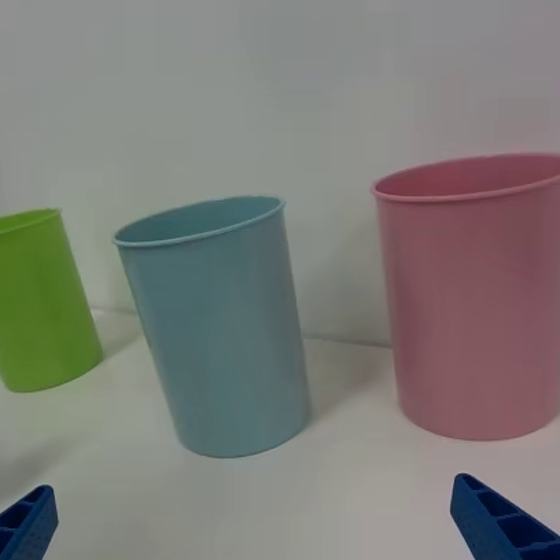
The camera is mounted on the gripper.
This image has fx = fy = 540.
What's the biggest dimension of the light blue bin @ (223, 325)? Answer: 26.3 cm
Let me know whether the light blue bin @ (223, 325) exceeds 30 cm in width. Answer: Nope
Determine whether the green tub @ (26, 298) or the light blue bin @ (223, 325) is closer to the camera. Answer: The light blue bin
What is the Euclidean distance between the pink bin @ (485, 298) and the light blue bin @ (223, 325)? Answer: 20.3 cm
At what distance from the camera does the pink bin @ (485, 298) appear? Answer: 39.0 cm
